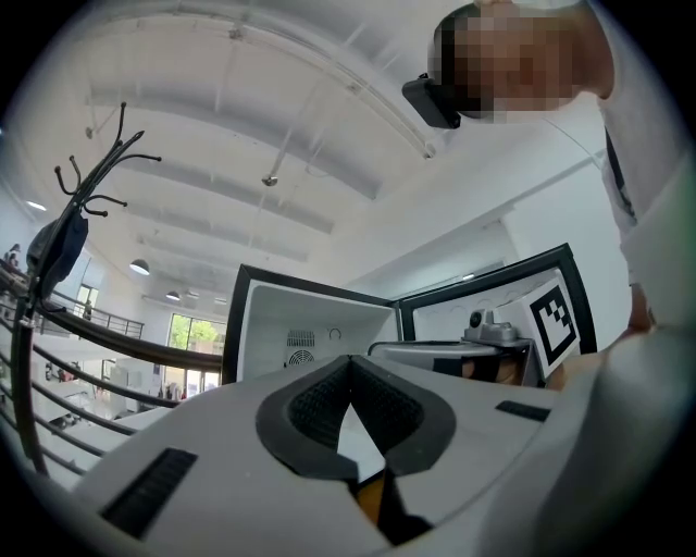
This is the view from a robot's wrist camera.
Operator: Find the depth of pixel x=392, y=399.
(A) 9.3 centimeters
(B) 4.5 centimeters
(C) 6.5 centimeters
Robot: C
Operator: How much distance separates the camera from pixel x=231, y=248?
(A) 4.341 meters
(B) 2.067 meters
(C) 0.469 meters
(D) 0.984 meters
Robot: A
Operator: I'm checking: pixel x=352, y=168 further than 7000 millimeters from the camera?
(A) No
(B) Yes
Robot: A
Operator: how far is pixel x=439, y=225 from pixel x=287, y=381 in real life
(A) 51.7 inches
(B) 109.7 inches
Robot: B
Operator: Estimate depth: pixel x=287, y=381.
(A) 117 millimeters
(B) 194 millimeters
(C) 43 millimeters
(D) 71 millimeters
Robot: D
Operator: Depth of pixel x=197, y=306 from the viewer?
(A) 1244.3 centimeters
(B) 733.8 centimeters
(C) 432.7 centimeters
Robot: C
